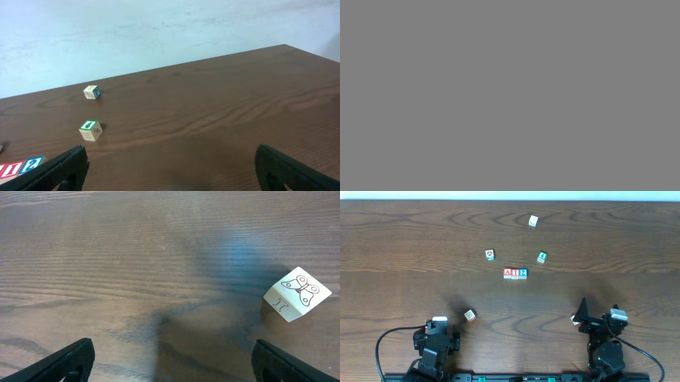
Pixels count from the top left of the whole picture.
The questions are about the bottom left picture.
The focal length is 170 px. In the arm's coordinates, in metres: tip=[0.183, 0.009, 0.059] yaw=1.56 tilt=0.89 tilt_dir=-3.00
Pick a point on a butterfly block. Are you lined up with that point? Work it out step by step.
Butterfly block: pixel (297, 294)
Where the gripper would land if lowered straight down: (184, 354)
Error right in the image ≈ 0.093 m
Error up in the image ≈ 0.041 m
Image right, in the arm's axes = (cos(yaw), sin(yaw)) = (cos(1.56), sin(1.56)) = (0.011, 1.000)
Image up, in the arm's axes = (-sin(yaw), cos(yaw)) = (-1.000, 0.011)
Move = error right × image right + error up × image up = 0.093 × (0.011, 1.000) + 0.041 × (-1.000, 0.011) = (-0.040, 0.093) m
Goal = tip + move = (0.183, 0.009) + (-0.040, 0.093) = (0.143, 0.102) m
Distance to move = √((-0.040)² + 0.093²) = 0.101 m
Lined up (within 0.02 m)? 0.101 ≥ 0.02, so no
